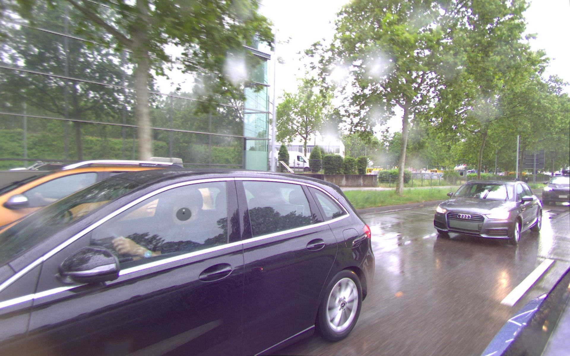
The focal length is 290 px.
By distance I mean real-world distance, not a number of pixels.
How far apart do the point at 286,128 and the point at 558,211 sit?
108 ft

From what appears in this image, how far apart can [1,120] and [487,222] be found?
18379mm

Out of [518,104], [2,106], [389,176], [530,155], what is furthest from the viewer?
[530,155]

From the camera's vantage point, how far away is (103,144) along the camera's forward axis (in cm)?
1548

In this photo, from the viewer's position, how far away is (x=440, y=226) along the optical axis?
737 centimetres

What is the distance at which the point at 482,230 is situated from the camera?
6.49 m

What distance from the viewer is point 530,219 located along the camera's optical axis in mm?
7086

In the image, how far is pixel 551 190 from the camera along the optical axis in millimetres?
15557

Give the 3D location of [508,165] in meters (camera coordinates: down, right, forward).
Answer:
(-1.82, 48.21, 62.50)

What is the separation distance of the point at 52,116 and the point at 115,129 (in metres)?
2.69

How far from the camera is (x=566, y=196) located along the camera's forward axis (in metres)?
15.1

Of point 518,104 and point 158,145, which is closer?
point 158,145

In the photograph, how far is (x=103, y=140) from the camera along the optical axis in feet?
50.7

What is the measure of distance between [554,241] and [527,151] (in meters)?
40.1

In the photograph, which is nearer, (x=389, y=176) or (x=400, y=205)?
(x=400, y=205)

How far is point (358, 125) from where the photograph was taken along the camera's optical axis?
1820 centimetres

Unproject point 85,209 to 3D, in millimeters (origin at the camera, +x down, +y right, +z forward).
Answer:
(296, -1758, 2641)

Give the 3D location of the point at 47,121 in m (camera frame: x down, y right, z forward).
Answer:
(-2.41, -11.10, 13.97)

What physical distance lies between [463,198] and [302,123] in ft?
121

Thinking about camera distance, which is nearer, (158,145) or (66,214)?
(66,214)

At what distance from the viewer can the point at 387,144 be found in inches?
1971

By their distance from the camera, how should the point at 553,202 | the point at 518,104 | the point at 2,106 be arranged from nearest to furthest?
1. the point at 2,106
2. the point at 553,202
3. the point at 518,104

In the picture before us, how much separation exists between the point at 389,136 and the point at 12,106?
46693 millimetres
